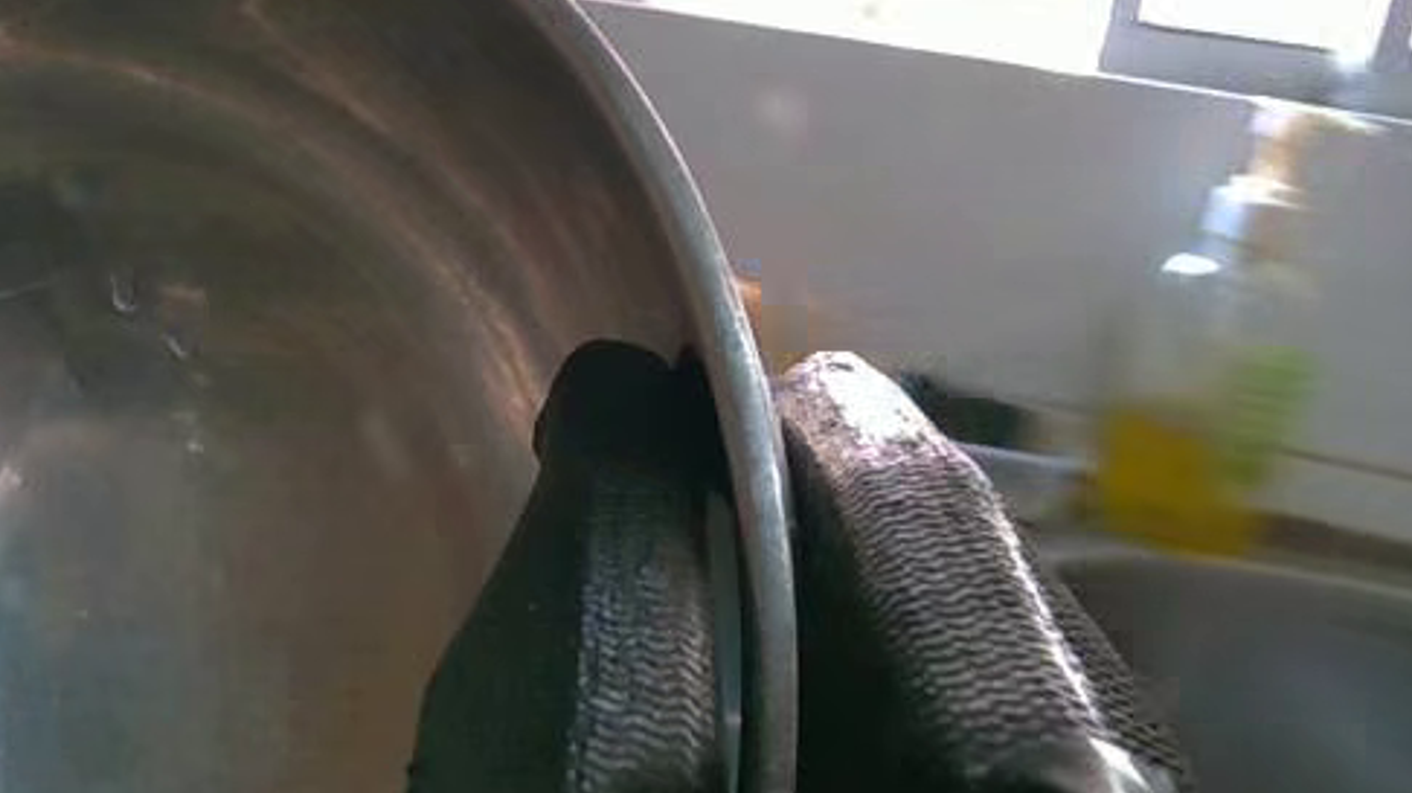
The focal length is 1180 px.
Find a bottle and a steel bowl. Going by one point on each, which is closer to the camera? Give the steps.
Bottle: at (1212, 384), depth ~ 48.6 cm
Steel bowl: at (172, 196), depth ~ 13.7 cm
Comparison: 13.7 < 48.6
Answer: steel bowl
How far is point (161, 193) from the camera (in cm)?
13.8
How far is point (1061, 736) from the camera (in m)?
0.058
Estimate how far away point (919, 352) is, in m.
0.564
